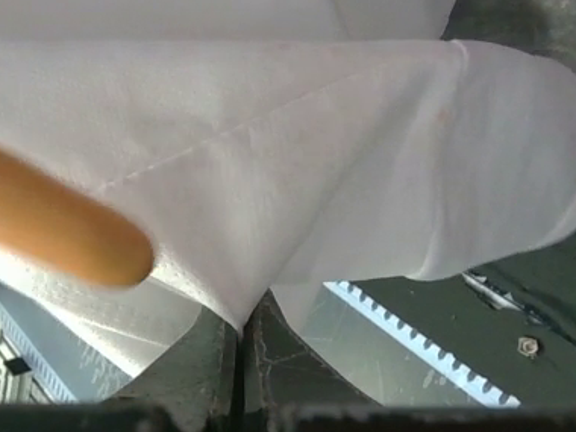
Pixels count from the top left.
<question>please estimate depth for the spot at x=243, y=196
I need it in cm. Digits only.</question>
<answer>13.8</answer>
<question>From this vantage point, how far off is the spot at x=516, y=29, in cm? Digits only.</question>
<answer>33.3</answer>
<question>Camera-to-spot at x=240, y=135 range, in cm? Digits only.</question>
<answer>14.4</answer>
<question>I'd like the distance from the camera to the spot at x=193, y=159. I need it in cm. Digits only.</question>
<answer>13.7</answer>
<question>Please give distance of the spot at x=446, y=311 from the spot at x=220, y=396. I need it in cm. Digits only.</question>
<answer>31.9</answer>
